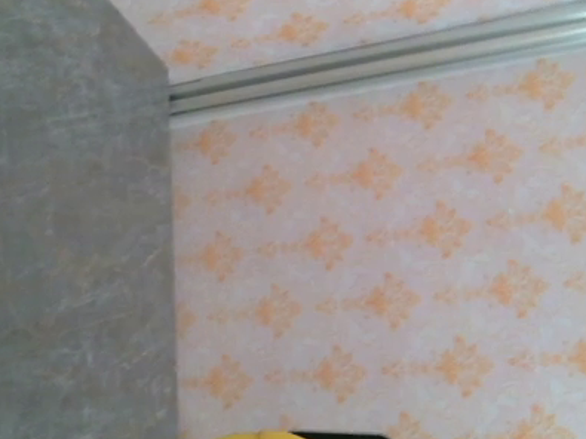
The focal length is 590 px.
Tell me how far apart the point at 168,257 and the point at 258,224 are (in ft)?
0.388

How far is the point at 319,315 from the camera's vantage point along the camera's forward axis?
629 millimetres

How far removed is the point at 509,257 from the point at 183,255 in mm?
356

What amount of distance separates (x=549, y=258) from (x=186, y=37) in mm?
438

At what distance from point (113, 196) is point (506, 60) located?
0.441 metres

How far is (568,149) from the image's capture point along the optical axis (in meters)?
0.620

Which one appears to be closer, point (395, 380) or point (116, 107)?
point (116, 107)

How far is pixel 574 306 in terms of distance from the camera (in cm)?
58.1

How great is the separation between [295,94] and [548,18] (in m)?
0.273

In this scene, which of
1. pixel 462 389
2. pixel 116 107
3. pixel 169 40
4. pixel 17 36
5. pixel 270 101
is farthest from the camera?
pixel 270 101

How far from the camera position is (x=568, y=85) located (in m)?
0.636

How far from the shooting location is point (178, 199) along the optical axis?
0.699 m

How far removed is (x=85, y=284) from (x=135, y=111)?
0.205m

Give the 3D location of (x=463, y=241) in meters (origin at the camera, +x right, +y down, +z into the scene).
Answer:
(0.176, 0.023, 0.618)

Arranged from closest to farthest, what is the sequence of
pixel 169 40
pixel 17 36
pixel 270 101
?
pixel 17 36 → pixel 169 40 → pixel 270 101

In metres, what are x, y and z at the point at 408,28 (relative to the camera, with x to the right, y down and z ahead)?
(0.123, -0.205, 0.647)

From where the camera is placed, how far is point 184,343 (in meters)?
0.651

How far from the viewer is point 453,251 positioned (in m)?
0.618

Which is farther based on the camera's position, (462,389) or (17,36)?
(462,389)

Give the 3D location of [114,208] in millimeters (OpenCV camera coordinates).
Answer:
(-156, -10, 501)

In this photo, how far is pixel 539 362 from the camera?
0.574 metres

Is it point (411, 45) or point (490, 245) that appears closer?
point (490, 245)

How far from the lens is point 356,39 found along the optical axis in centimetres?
65.6
